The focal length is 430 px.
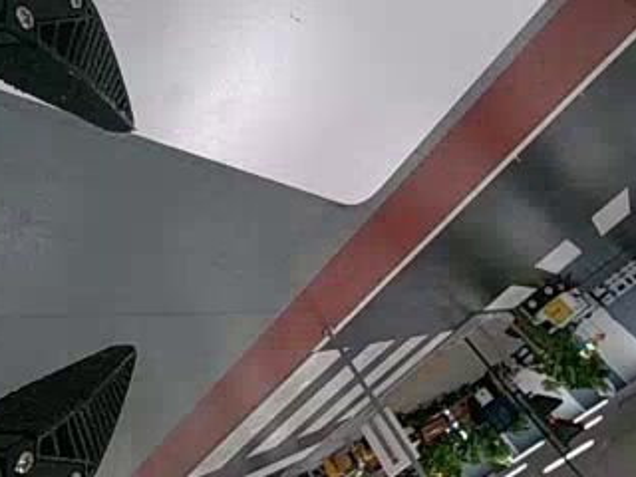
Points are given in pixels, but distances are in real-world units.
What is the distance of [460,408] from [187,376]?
11.972 m

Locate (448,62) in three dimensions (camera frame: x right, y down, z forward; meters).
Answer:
(0.136, -0.185, 0.455)

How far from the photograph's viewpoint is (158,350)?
7.243 feet

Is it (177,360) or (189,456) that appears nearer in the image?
(177,360)

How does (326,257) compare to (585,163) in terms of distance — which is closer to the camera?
(326,257)

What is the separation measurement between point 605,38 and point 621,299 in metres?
13.350

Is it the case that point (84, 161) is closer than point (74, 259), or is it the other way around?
point (84, 161)

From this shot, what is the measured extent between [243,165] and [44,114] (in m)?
0.925

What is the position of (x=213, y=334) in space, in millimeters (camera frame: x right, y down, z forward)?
(-589, 543, 2416)

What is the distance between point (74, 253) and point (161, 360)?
3.523 feet

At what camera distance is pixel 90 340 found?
6.015 feet

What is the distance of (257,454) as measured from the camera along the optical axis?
533.9cm

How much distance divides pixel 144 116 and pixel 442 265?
3.674 m

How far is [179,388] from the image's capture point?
2.700 m

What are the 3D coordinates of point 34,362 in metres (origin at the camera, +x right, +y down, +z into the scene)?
(-1.167, 0.512, 1.728)

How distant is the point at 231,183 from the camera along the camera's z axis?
159.4 cm

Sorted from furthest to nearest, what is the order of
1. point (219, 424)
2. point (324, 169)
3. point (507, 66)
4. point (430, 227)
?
point (219, 424) > point (430, 227) > point (507, 66) > point (324, 169)

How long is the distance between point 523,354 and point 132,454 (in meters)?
8.490

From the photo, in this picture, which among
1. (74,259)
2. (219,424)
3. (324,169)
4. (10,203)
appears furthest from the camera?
(219,424)

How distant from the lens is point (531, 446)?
12269 millimetres

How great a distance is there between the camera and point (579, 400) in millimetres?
12776

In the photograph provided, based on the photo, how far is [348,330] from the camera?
370.0 centimetres

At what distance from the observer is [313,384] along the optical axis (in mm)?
4330
